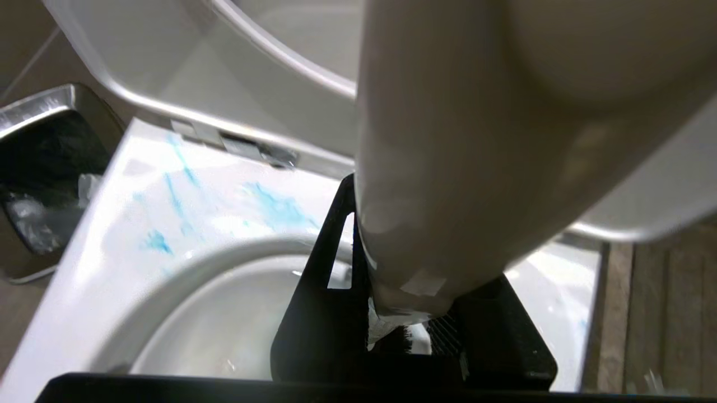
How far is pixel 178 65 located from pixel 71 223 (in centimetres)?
36.3

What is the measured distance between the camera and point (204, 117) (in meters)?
0.25

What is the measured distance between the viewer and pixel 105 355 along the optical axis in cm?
24.8

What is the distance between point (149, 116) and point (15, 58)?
13.80 inches

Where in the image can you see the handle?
(448, 168)

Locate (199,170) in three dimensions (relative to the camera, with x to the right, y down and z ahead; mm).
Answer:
(-128, -25, 284)

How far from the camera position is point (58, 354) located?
0.24 m

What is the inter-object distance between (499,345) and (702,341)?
0.88m

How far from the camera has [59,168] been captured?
1.634ft

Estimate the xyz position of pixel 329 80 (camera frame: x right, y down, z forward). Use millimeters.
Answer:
(-16, -60, 178)

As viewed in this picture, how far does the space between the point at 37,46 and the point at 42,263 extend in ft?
1.02

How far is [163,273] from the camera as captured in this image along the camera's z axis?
10.20 inches

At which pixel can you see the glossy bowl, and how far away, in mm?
(111, 224), 267 mm

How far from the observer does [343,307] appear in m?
0.08

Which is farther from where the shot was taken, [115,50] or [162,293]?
[162,293]

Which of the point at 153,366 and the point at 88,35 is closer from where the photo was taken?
the point at 88,35

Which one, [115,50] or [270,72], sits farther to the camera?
[115,50]

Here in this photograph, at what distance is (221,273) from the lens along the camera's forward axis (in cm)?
30.6

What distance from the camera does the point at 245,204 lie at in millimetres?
278
